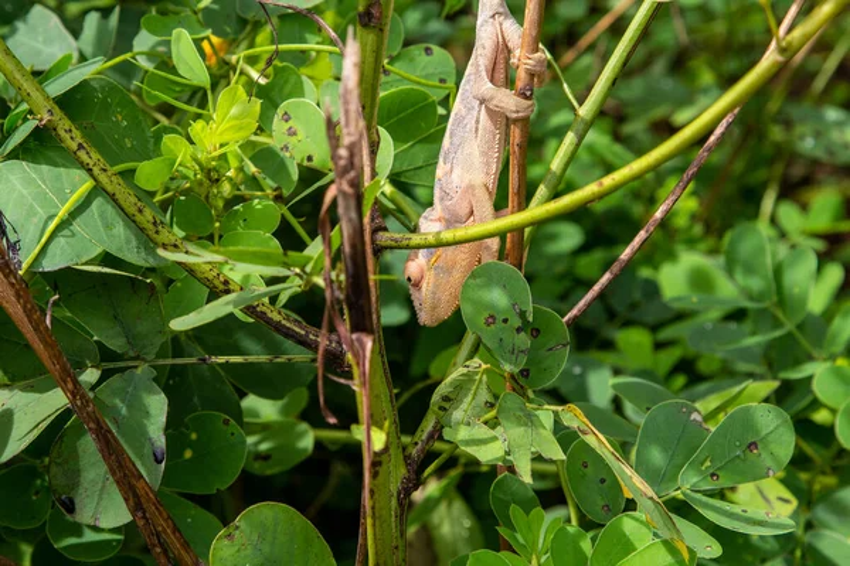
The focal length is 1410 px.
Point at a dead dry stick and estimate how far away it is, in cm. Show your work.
Pixel: (652, 221)
Endpoints: (570, 323), (737, 108)
Apparent size = sqrt((737 - 570)**2 + (323 - 108)**2) = 272 px
Real size ~ 10.7 cm
Distance from the camera = focal length * real size / apparent size = 1410 * 10.7 / 272 = 55.5 cm
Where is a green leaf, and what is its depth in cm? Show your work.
Pixel: (87, 463)
Endpoints: (71, 517), (155, 374)
Apparent size = sqrt((155 - 71)**2 + (517 - 374)**2) = 166 px
Real size ~ 6.0 cm
Distance from the camera = focal length * real size / apparent size = 1410 * 6.0 / 166 = 51.0 cm
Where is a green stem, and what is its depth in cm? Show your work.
Pixel: (213, 361)
Endpoints: (97, 367), (315, 358)
Apparent size = sqrt((315 - 97)**2 + (367 - 358)**2) = 218 px
Real size ~ 8.1 cm
Distance from the camera = focal length * real size / apparent size = 1410 * 8.1 / 218 = 52.4 cm
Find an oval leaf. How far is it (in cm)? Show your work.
Pixel: (743, 449)
Endpoints: (680, 484), (791, 422)
Apparent size = sqrt((791 - 680)**2 + (484 - 422)**2) = 127 px
Real size ~ 4.8 cm
Distance from the camera = focal length * real size / apparent size = 1410 * 4.8 / 127 = 53.3 cm
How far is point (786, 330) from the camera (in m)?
0.68
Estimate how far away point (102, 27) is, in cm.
64.8
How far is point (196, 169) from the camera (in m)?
0.53
